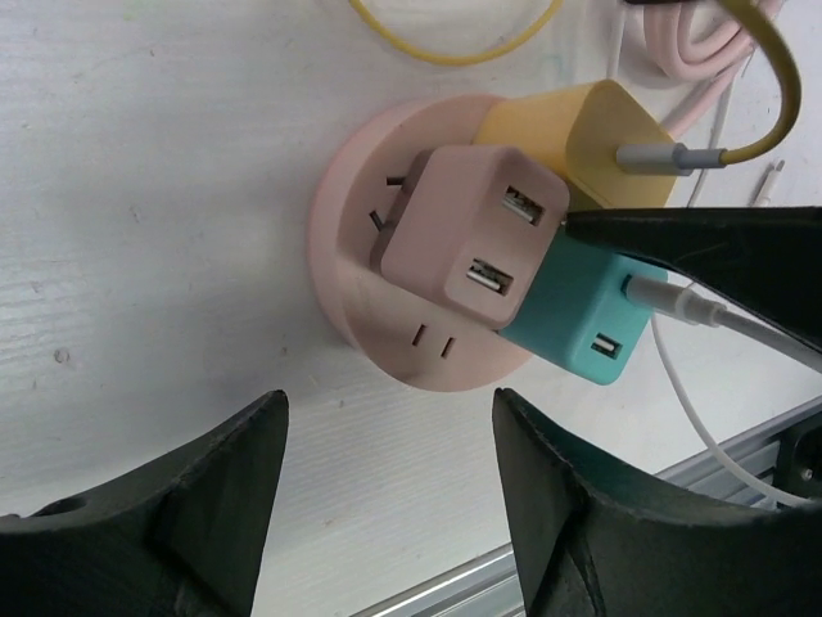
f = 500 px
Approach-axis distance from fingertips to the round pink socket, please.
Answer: 2 centimeters
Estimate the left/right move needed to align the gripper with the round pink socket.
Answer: Right 1 centimeter
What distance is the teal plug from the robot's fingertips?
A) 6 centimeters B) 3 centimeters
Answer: A
